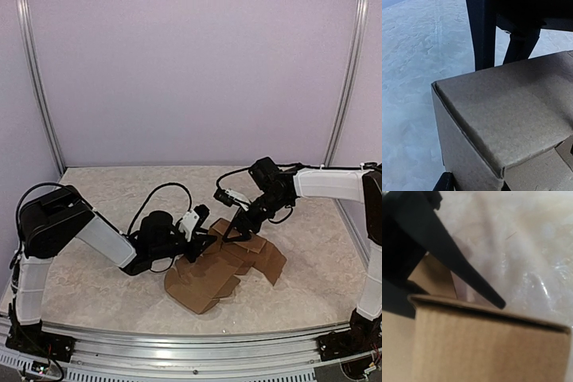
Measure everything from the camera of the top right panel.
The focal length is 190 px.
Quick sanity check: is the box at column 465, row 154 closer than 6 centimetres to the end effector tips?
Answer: Yep
